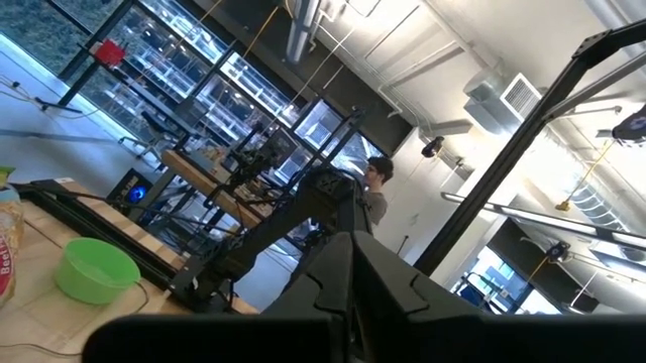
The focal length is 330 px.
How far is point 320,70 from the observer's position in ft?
14.626

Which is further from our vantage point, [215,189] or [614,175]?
[614,175]

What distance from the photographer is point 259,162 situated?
6.946 ft

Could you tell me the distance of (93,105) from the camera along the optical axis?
3925 millimetres

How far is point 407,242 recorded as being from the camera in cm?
465.9

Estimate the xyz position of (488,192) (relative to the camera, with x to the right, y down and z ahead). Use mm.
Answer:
(371, 17, 741)

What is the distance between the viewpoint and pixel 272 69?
432.7cm

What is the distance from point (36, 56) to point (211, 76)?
6.475 feet

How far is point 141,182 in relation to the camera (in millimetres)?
2309

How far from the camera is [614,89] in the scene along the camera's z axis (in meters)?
2.348

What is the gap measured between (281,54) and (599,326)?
15.314ft

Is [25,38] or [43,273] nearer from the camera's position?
[43,273]

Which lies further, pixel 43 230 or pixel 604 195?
pixel 604 195

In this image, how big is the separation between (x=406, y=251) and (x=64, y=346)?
4.570 meters

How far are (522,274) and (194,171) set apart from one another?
4584 millimetres

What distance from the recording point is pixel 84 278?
469 millimetres

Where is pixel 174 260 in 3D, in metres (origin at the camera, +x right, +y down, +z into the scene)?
(-0.359, 0.181, 0.775)
